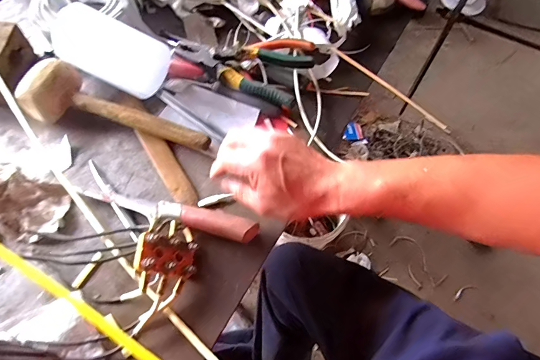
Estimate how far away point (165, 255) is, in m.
0.370
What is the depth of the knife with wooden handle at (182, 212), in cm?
42.2
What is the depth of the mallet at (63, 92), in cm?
47.1
